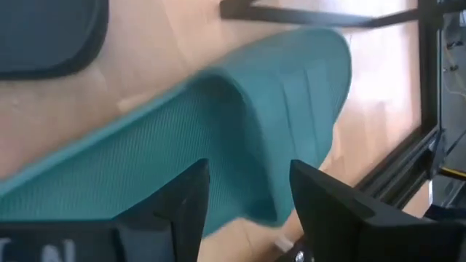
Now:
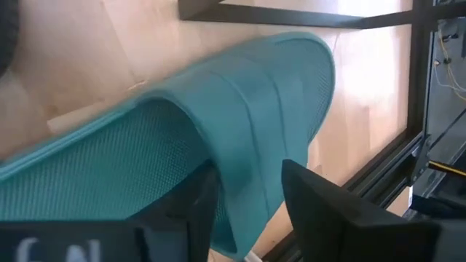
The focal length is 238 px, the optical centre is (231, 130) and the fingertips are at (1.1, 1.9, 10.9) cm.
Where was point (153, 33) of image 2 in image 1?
[199, 30]
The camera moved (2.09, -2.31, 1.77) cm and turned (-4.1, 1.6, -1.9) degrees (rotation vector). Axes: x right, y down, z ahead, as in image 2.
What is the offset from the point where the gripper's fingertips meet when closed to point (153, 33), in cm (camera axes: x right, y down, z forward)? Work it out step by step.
Match in image 1: (199, 30)
Lens distortion: small
Corrected for the turn = (199, 30) rotated by (4.1, -1.6, 1.9) degrees = (195, 8)
Shift in x = 195 − 153 = 42 px
Pixels from centre = 195 − 231 = -36 px
Depth = (focal length × move right − pixels from centre × move ahead) ÷ shift = (238 × 2.09 − (-36) × 1.77) ÷ 42 = (497.42 − (-63.72)) ÷ 42 = 561.14 ÷ 42 = 13.4 cm
Right of the camera = (x − centre x) × depth ÷ focal length = (153 − 231) × 13.4 ÷ 238 = -4.4 cm
Down from the camera = (y − centre y) × depth ÷ focal length = (33 − 130) × 13.4 ÷ 238 = -5.5 cm
From the fingertips = (right, down, depth) − fingertips = (-4.4, -5.5, 13.4) − (1.1, 1.9, 10.9) = (-5.5, -7.4, 2.5) cm
Would the fingertips close on that exact spot? no
